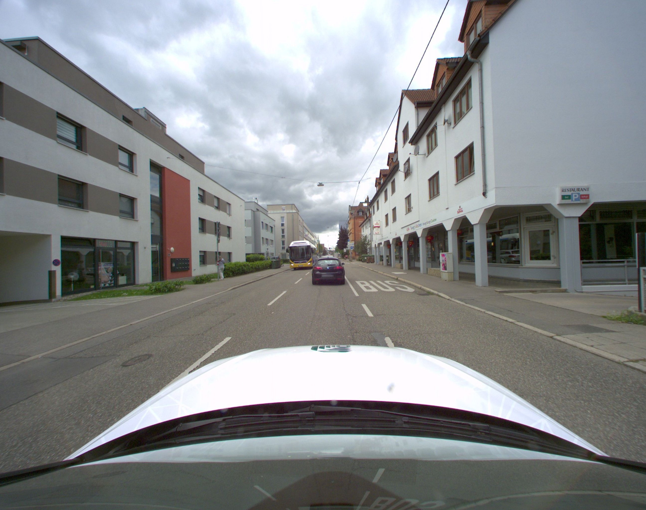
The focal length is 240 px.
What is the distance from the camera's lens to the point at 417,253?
25135 millimetres

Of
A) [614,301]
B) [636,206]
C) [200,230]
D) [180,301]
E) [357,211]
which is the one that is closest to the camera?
[614,301]

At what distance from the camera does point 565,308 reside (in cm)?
618

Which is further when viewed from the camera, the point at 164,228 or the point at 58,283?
the point at 164,228

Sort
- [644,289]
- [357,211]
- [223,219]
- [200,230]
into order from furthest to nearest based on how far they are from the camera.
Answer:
[357,211] → [223,219] → [200,230] → [644,289]

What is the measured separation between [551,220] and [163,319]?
14.8 m

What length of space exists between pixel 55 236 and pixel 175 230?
27.4 feet

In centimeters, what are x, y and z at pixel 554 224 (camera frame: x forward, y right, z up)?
(1024, 960, 122)

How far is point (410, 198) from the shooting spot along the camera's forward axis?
18531 mm

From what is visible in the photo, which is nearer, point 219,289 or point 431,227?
point 219,289

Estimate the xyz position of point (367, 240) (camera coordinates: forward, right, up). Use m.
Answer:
(47.24, 7.92, 2.49)

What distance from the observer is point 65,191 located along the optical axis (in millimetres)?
12577

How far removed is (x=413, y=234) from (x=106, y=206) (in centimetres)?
2123

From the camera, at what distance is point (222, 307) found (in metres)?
7.97

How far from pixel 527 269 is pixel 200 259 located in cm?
2420

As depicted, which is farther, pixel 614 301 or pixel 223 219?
pixel 223 219

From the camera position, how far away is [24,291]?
10.5m

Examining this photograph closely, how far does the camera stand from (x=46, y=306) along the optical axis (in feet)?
30.2

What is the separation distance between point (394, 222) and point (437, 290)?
50.0ft

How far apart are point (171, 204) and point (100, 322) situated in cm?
1463

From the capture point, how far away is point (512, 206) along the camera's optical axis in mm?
9089

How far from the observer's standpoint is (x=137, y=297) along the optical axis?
1011 centimetres

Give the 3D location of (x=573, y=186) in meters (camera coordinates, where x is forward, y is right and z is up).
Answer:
(8.61, 8.77, 2.36)
